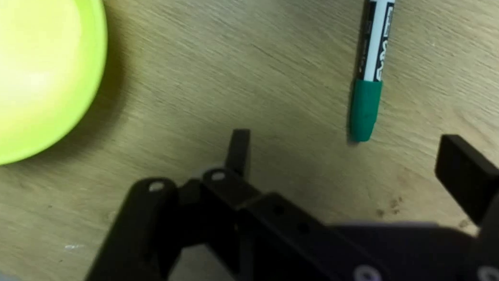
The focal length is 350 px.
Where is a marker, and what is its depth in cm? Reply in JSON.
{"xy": [367, 88], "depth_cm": 27.9}
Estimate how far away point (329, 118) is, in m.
0.303
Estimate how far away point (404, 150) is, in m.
0.316
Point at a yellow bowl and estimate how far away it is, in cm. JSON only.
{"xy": [33, 10], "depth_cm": 26.5}
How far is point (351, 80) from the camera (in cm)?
29.4
